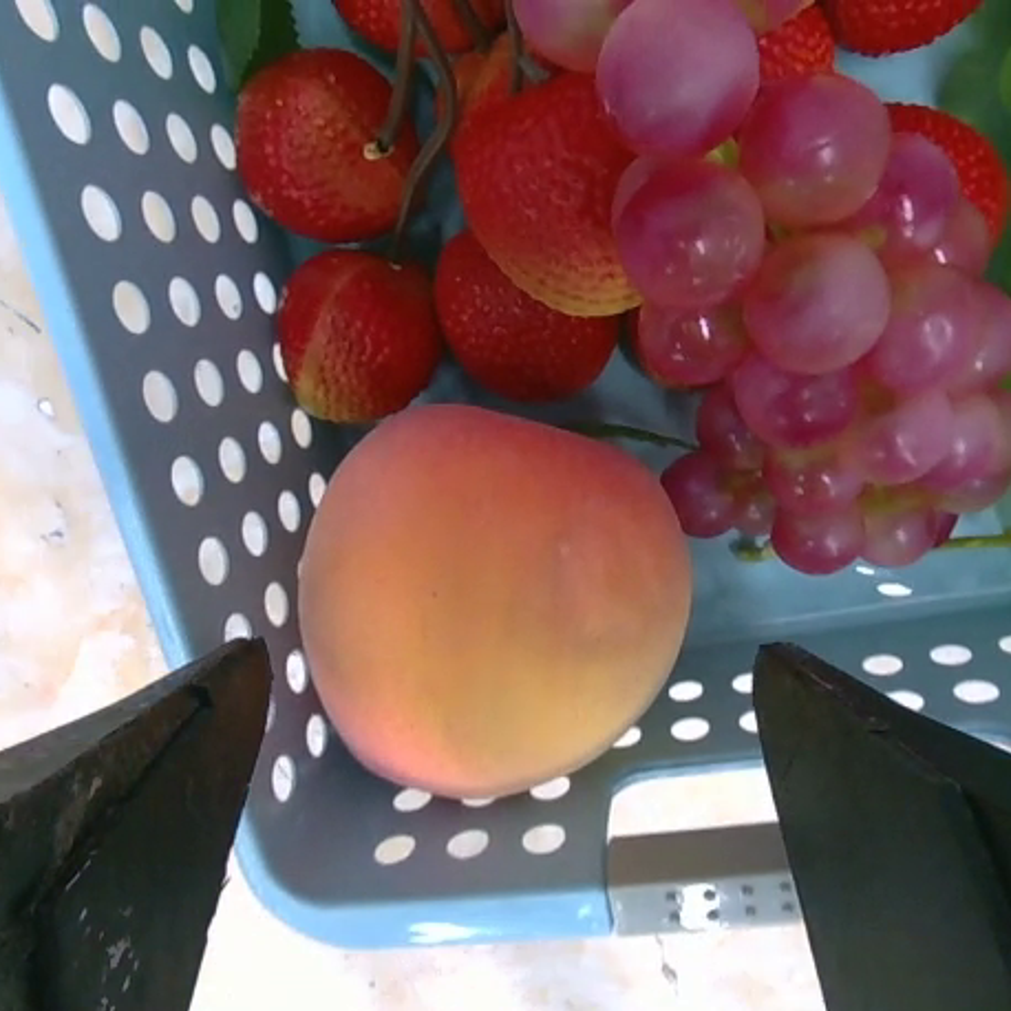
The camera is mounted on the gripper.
(1) Before I pick it up, is the peach at pixel column 497, row 572 wider than 0.2 m?
Solution: no
(2) How distant is the peach at pixel column 497, row 572 from the light-blue basket at pixel column 104, row 109?
Solution: about 0.099 m
